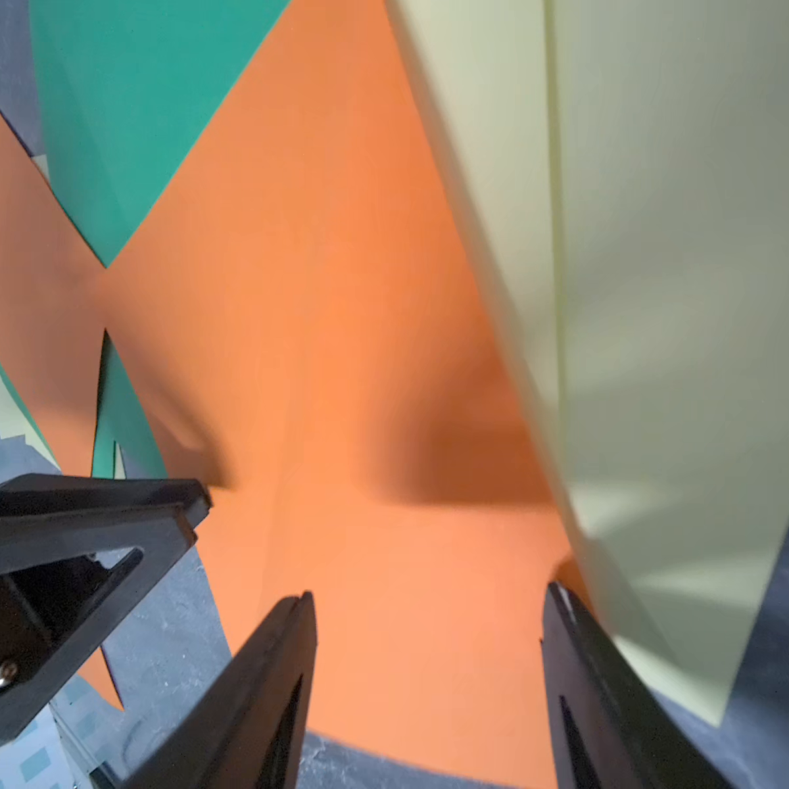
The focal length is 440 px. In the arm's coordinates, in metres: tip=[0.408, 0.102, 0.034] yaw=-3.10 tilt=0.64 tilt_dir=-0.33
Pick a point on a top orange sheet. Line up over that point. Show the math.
Top orange sheet: at (288, 305)
Spot straight below the gripper: (476, 573)
Error right in the picture ≈ -0.062 m
Error up in the picture ≈ 0.061 m
Picture right, in the arm's axes = (cos(yaw), sin(yaw)) = (cos(-3.10), sin(-3.10)) = (-0.999, -0.042)
Picture up, in the arm's axes = (-sin(yaw), cos(yaw)) = (0.042, -0.999)
Move = error right · picture right + error up · picture up = -0.062 · (-0.999, -0.042) + 0.061 · (0.042, -0.999) = (0.065, -0.058) m
Target = tip + move = (0.408, 0.102) + (0.065, -0.058) = (0.473, 0.044) m
Length of the move = √(0.065² + (-0.058)²) = 0.087 m
Lined up before the move (within 0.02 m)? 0.087 ≥ 0.02, so no
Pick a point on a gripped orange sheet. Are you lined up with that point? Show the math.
Gripped orange sheet: at (33, 264)
Spot straight below the gripper: (476, 573)
Error right in the picture ≈ -0.287 m
Error up in the picture ≈ 0.070 m
Picture right, in the arm's axes = (cos(yaw), sin(yaw)) = (cos(-3.10), sin(-3.10)) = (-0.999, -0.042)
Picture up, in the arm's axes = (-sin(yaw), cos(yaw)) = (0.042, -0.999)
Move = error right · picture right + error up · picture up = -0.287 · (-0.999, -0.042) + 0.070 · (0.042, -0.999) = (0.290, -0.058) m
Target = tip + move = (0.408, 0.102) + (0.290, -0.058) = (0.698, 0.044) m
Length of the move = √(0.290² + (-0.058)²) = 0.296 m
Lined up (within 0.02 m)? 0.296 ≥ 0.02, so no
